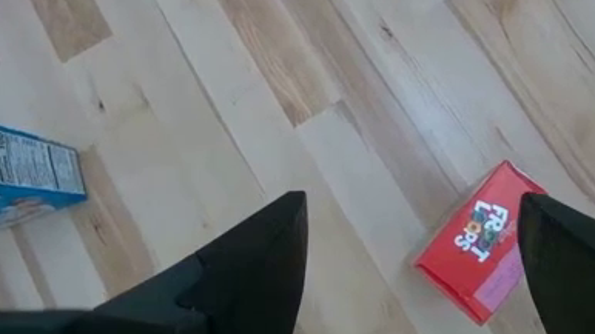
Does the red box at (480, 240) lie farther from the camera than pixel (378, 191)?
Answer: No
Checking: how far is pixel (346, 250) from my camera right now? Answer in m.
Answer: About 0.374 metres
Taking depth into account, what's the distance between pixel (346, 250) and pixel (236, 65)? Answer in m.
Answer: About 0.172 metres
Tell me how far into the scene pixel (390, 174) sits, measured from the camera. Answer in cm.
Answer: About 37.5 centimetres
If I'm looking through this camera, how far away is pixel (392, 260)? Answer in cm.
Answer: About 36.6 centimetres
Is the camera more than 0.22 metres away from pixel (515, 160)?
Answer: Yes
